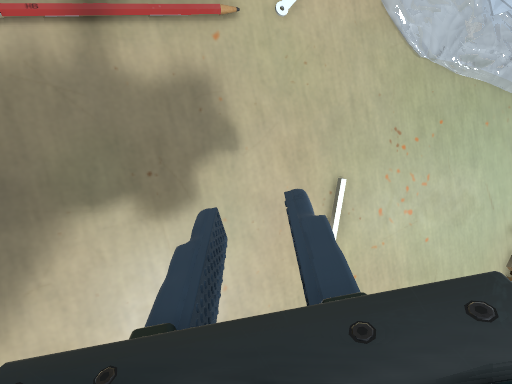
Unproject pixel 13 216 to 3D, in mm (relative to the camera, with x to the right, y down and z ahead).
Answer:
(-152, 15, 188)

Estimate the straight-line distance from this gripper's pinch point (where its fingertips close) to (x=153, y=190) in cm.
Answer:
9.9

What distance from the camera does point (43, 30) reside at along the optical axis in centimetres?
19.0

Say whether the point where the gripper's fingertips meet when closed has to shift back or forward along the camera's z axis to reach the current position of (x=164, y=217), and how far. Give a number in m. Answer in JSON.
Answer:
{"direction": "forward", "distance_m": 0.068}

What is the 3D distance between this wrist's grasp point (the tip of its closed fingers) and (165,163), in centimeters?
9.9

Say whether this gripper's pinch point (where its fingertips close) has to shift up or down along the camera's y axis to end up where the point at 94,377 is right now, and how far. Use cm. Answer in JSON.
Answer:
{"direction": "down", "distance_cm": 2.5}

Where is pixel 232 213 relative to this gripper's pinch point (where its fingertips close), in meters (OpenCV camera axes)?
(-0.018, 0.005, 0.086)

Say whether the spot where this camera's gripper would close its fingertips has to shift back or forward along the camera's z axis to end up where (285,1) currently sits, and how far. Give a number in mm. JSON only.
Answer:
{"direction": "forward", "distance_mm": 94}

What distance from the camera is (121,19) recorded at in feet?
0.675

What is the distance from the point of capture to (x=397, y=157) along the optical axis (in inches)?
11.62

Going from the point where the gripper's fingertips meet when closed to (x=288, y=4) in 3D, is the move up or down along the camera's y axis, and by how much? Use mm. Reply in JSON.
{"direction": "up", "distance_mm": 166}

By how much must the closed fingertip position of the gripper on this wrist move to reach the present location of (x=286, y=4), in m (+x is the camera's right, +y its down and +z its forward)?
(0.026, -0.166, 0.094)

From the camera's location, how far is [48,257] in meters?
0.195

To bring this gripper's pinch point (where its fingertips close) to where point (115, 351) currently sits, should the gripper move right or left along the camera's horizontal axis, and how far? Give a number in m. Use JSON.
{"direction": "left", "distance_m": 0.030}

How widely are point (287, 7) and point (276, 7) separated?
0.033 feet

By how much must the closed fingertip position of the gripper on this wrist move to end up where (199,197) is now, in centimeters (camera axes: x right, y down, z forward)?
(-4.2, -0.8, 7.6)

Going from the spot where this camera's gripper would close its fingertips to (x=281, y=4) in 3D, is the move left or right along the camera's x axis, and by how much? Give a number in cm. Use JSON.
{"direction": "right", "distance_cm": 2.1}

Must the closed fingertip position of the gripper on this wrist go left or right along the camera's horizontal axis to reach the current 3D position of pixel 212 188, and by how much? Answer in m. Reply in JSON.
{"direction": "left", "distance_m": 0.033}

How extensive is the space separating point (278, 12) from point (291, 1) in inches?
0.64
